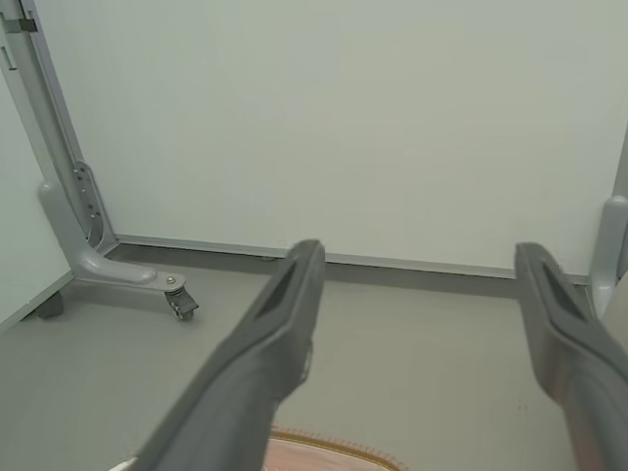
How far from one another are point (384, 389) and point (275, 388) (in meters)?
0.673

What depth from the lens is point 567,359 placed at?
0.075 meters

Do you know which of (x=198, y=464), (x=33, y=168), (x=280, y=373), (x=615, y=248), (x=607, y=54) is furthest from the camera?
(x=33, y=168)

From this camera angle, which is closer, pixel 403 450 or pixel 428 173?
pixel 403 450

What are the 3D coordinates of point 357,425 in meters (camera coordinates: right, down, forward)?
(0.063, 0.265, 0.672)

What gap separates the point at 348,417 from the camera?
2.253 ft

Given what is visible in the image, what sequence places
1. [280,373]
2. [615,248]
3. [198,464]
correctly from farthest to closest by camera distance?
[615,248] → [280,373] → [198,464]

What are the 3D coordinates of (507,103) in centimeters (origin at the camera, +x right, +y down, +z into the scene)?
(28.7, -19.6, 66.7)

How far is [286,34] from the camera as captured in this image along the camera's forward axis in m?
0.729

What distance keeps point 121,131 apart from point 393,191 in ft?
1.650

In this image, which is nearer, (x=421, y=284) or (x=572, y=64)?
(x=572, y=64)

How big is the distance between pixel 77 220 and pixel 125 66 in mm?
283

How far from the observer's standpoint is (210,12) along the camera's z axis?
0.752 meters

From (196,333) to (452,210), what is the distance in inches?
19.45

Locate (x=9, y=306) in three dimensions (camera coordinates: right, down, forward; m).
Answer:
(-0.472, 0.110, 0.840)

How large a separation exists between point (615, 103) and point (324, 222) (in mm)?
514

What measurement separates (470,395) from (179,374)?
455mm

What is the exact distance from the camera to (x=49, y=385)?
2.742 feet

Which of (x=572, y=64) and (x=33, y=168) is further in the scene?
(x=33, y=168)

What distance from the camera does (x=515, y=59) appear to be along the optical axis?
0.634m

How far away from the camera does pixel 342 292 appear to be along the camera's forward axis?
0.930 meters

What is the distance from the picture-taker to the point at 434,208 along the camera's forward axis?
2.601ft

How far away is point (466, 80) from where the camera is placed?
671 mm
